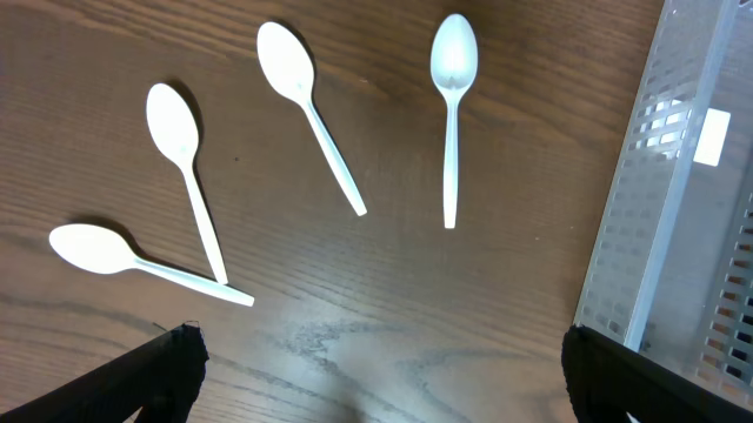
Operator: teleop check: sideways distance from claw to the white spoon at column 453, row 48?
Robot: 5.8 centimetres right
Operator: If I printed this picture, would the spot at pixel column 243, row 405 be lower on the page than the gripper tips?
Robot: Yes
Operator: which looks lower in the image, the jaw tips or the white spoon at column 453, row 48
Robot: The jaw tips
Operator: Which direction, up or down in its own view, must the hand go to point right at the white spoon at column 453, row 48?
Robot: Up
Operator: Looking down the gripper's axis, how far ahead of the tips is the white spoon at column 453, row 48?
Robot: About 25.7 centimetres
